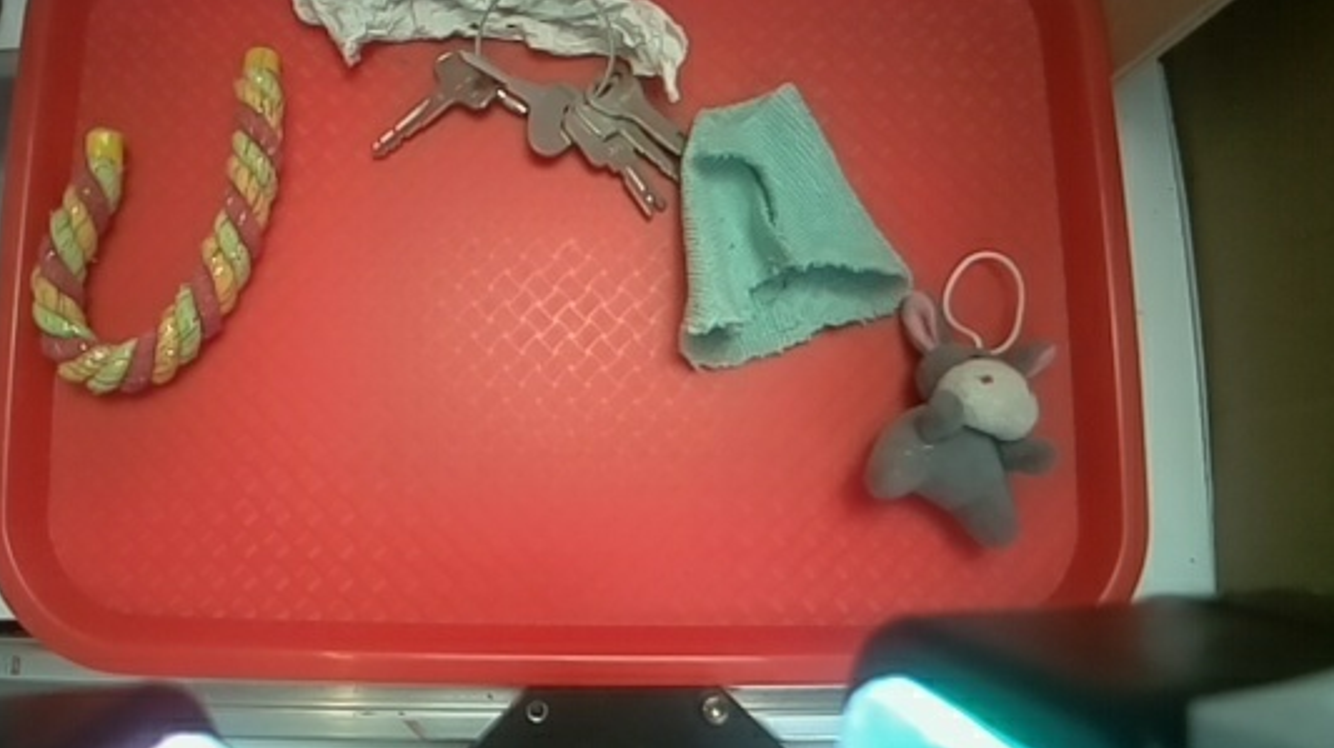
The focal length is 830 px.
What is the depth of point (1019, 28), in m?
0.312
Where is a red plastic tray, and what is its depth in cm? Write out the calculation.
Pixel: (544, 564)
Endpoints: (1, 273), (1127, 273)
Span in pixels = 1127 - 1 = 1126 px
Actual span ≈ 40.2 cm
Distance = focal length * actual span / span in pixels = 830 * 40.2 / 1126 = 29.6 cm
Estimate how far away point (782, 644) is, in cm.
28.1
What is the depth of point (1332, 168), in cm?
24.9
